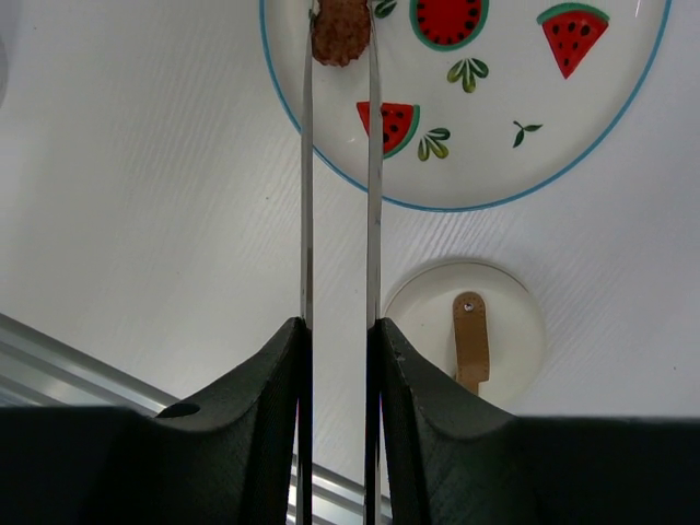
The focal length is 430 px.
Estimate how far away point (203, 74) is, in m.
0.25
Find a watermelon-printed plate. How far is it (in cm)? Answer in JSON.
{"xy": [501, 92], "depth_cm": 23.8}
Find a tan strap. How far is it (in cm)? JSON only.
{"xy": [467, 306], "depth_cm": 26.3}
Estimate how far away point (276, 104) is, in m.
0.25
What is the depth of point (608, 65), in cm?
22.8
